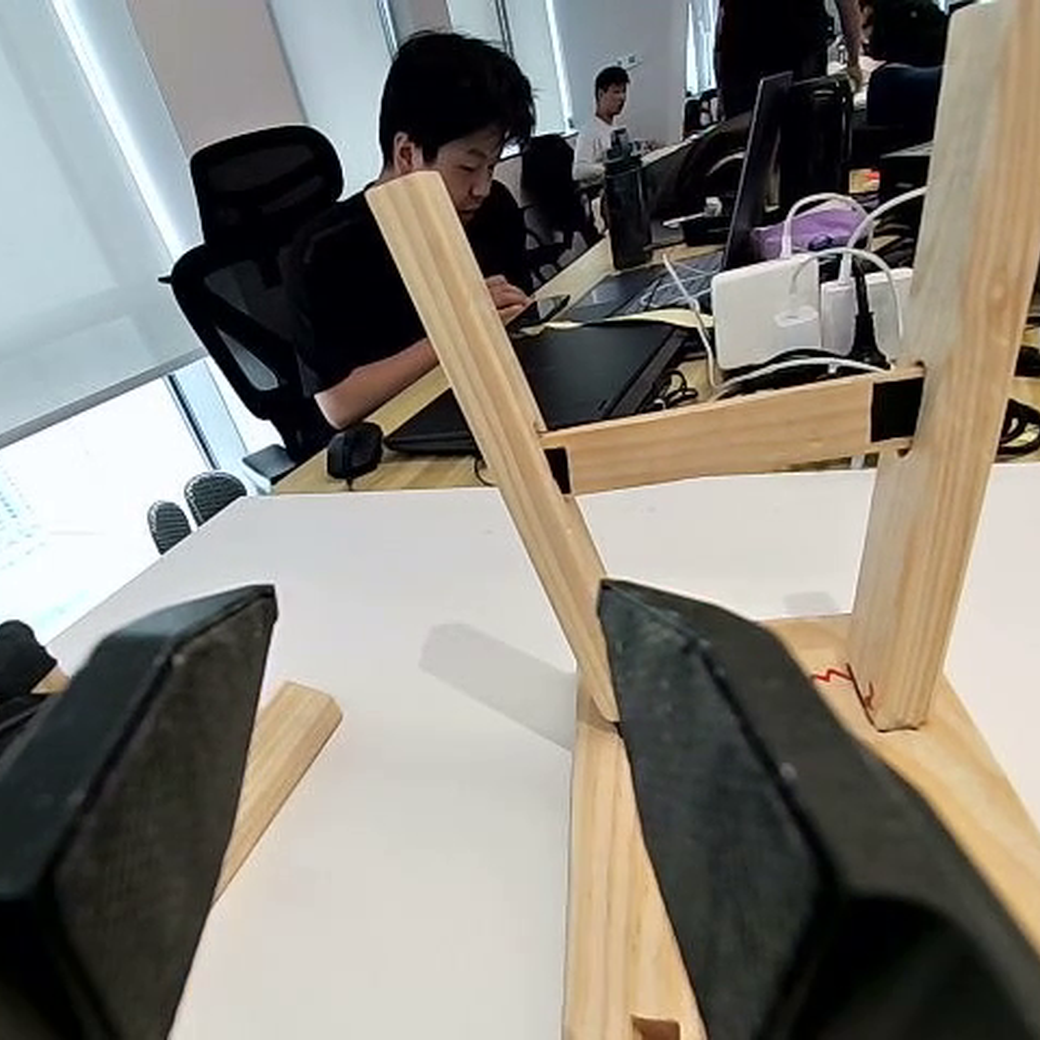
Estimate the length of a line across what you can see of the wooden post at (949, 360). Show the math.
True size ~ 3.2 cm
Opposite edges: (901, 352), (1012, 371)
Size in pixels = sqrt((1012 - 901)**2 + (371 - 352)**2) = 113 px
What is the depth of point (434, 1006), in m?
0.22
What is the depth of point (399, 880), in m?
0.26
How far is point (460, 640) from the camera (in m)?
0.39
